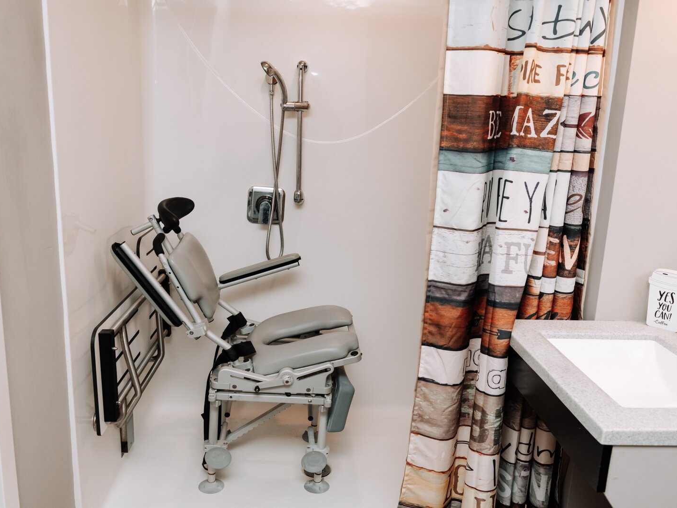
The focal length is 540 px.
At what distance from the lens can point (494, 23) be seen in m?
1.40

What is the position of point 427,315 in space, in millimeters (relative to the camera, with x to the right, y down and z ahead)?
(263, 182, 1593)

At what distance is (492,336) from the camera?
5.03ft

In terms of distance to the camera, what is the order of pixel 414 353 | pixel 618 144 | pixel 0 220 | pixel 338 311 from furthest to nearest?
pixel 414 353
pixel 338 311
pixel 618 144
pixel 0 220

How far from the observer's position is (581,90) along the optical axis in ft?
4.97

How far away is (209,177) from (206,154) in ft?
0.34

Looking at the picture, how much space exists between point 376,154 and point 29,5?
1.45 m

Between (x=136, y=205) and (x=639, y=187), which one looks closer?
(x=639, y=187)

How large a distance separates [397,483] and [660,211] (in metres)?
1.40

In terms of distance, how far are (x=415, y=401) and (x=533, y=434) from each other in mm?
387

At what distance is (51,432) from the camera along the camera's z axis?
5.17 ft

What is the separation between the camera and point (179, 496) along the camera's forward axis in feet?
6.68

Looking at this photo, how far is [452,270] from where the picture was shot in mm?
1543

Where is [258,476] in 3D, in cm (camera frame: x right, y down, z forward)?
(-32, 90, 217)

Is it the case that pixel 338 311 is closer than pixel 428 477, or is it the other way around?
pixel 428 477

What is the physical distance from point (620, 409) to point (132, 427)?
6.17 ft

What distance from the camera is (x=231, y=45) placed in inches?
91.7

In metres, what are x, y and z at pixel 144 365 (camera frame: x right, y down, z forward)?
(-0.76, 0.44, 2.12)

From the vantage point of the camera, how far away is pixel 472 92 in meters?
1.43

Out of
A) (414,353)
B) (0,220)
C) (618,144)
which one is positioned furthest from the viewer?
(414,353)

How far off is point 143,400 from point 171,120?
4.18 feet

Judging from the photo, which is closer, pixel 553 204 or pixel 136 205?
pixel 553 204

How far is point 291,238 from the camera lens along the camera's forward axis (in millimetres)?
2521
